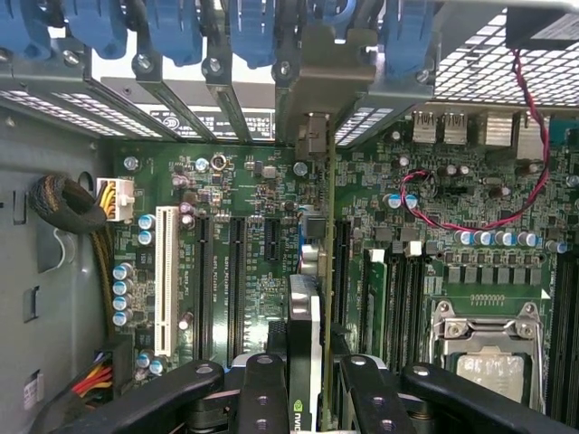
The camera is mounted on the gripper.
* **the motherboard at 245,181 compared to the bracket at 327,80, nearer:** bracket
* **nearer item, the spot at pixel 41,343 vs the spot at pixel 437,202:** spot at pixel 41,343
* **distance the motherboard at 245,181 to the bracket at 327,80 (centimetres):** 11.8
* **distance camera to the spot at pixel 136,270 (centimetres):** 21.1
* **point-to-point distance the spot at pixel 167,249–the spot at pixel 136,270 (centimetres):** 2.7
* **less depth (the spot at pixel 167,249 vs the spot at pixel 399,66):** spot at pixel 399,66
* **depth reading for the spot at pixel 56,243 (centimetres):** 16.8
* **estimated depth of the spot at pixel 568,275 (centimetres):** 22.2
